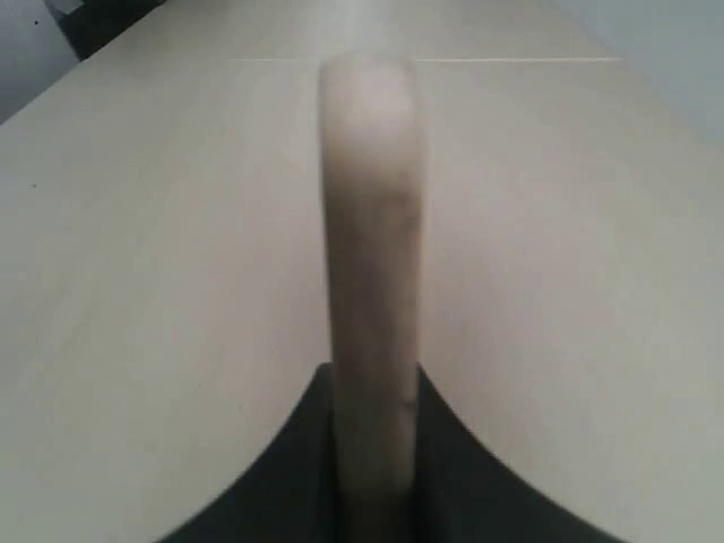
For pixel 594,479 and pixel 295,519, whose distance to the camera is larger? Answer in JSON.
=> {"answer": "pixel 594,479"}
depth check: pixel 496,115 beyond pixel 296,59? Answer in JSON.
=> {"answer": false}
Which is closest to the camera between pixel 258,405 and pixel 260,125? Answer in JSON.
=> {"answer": "pixel 258,405"}
